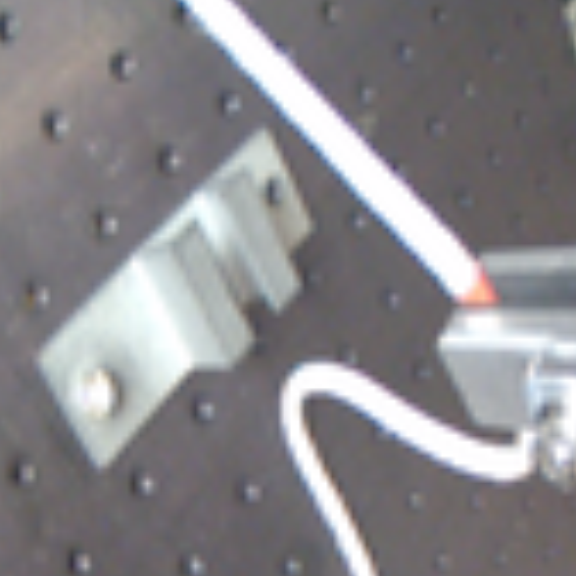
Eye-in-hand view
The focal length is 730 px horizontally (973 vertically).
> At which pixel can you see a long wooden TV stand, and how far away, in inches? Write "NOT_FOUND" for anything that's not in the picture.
NOT_FOUND
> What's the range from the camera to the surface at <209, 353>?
7.7 inches
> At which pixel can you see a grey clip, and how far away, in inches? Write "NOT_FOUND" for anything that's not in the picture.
<188, 318>, 7.7 inches
